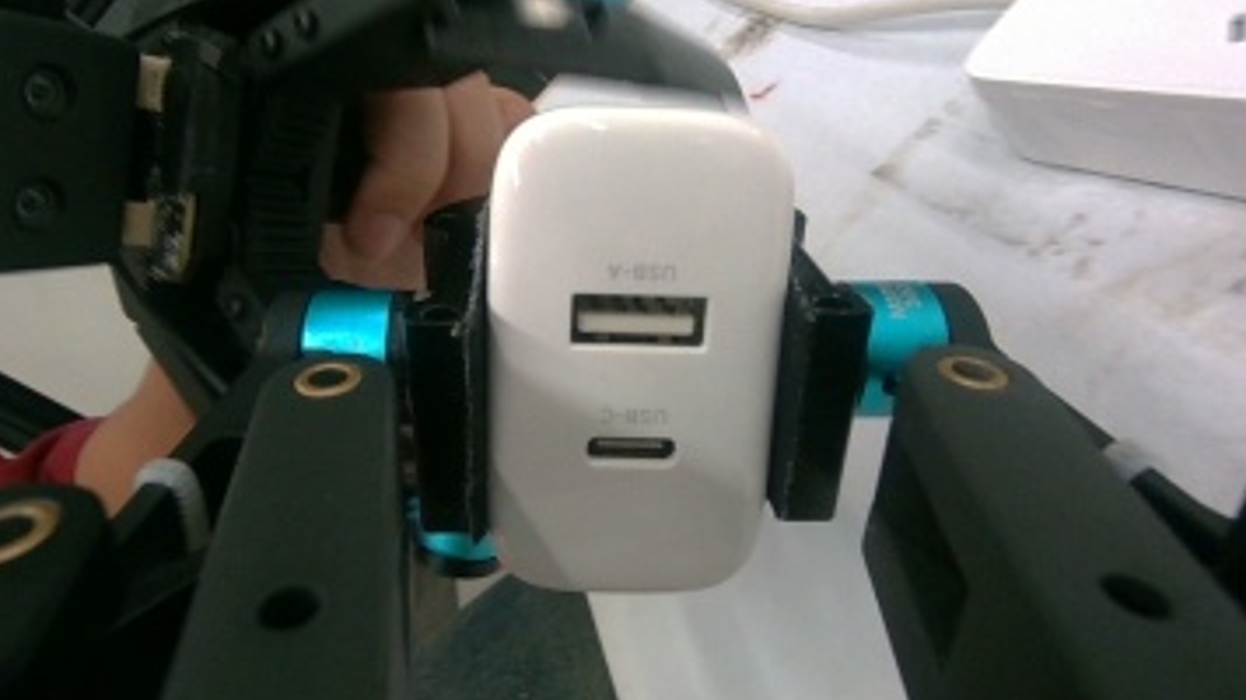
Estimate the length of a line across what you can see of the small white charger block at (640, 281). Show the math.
Actual size ≈ 5.8 cm
Edge pixels: (640, 110), (640, 589)
Size in the image = 589 - 110 = 479 px
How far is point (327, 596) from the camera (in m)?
0.048
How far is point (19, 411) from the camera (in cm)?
142.7
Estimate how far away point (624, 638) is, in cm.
19.3
